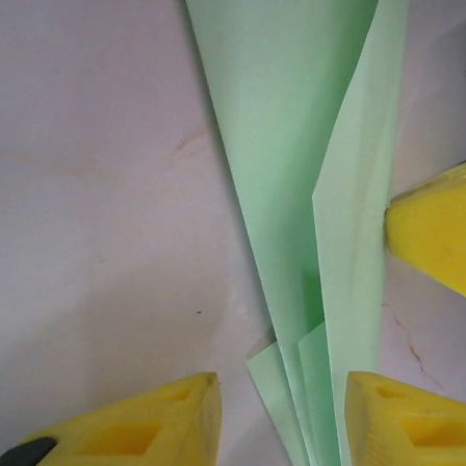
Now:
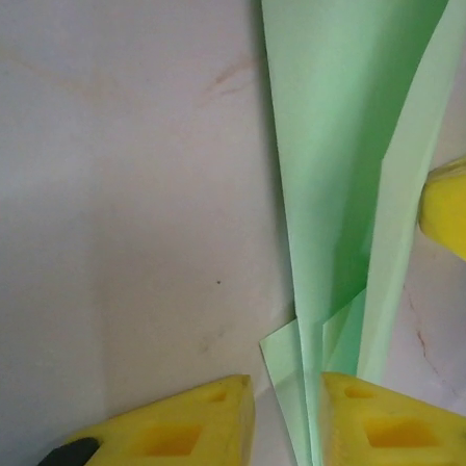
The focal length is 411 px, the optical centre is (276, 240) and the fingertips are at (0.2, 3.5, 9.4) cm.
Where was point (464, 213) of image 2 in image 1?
[418, 233]
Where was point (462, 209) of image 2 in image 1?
[416, 229]
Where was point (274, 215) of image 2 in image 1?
[244, 250]
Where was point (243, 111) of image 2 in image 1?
[204, 169]
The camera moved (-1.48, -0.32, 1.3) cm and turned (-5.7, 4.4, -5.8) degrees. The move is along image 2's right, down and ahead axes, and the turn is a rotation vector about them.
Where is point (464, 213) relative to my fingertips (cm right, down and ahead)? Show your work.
In image 1: (418, 233)
Lens distortion: small
Without the rotation = (418, 233) rotated by (5.7, -4.4, 5.8) degrees = (386, 205)
Shift in x = 386 - 464 = -78 px
Pixels from centre = 386 - 276 = 110 px
Depth = (focal length · move right - pixels from centre · move ahead) / shift = (411 · (-1.48) - 110 · 1.3) / (-78) = (-608.28 - 143) / (-78) = -751.28 / (-78) = 9.6 cm
Right of the camera = (x - centre x) · depth / focal length = (464 - 276) · 9.6 / 411 = 4.4 cm
Down from the camera = (y - centre y) · depth / focal length = (213 - 240) · 9.6 / 411 = -0.6 cm
From the fingertips = (right, down, depth) - fingertips = (4.4, -0.6, 9.6) - (0.2, 3.5, 9.4) = (4.2, -4.1, 0.2) cm
Between the fingers? no
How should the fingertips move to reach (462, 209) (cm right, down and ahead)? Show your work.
In image 1: (416, 229)
Lens distortion: small
Without the rotation = (416, 229) rotated by (5.7, -4.4, 5.8) degrees = (385, 201)
Shift in x = 385 - 462 = -77 px
Pixels from centre = 385 - 276 = 109 px
Depth = (focal length · move right - pixels from centre · move ahead) / shift = (411 · (-1.48) - 109 · 1.3) / (-77) = (-608.28 - 141.7) / (-77) = -749.98 / (-77) = 9.7 cm
Right of the camera = (x - centre x) · depth / focal length = (462 - 276) · 9.7 / 411 = 4.4 cm
Down from the camera = (y - centre y) · depth / focal length = (209 - 240) · 9.7 / 411 = -0.7 cm
From the fingertips = (right, down, depth) - fingertips = (4.4, -0.7, 9.7) - (0.2, 3.5, 9.4) = (4.2, -4.2, 0.3) cm
Between the fingers? no
